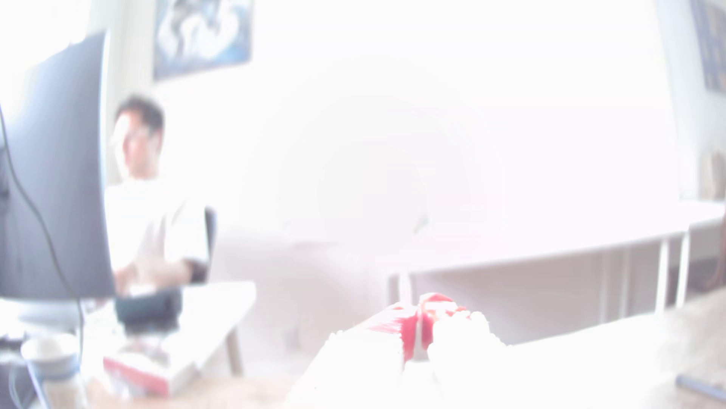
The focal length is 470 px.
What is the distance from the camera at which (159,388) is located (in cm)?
46.0

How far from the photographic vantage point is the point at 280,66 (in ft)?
3.858
